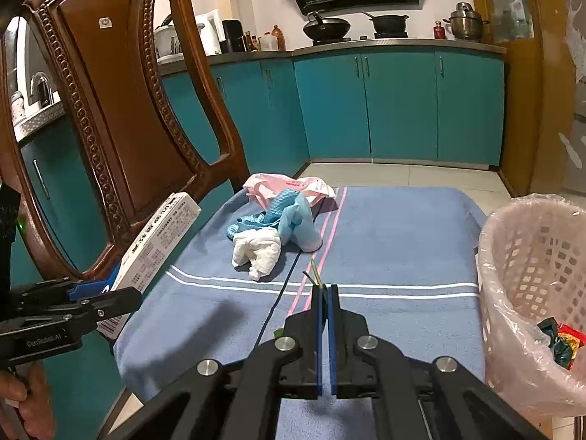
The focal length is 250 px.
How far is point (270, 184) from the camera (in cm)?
33.6
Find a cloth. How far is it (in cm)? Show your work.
Position in the image: (259, 246)
Opposite edges: (254, 280), (258, 229)
Size in the image = sqrt((258 - 254)^2 + (280 - 229)^2) = 51 px
Real size ≈ 6.0 cm
Distance from the camera = focal length * real size / size in the image = 250 * 6.0 / 51 = 29.4 cm
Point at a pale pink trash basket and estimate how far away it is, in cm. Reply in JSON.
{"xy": [536, 239], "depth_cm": 26.5}
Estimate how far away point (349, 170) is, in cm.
155.6
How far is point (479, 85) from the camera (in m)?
1.06
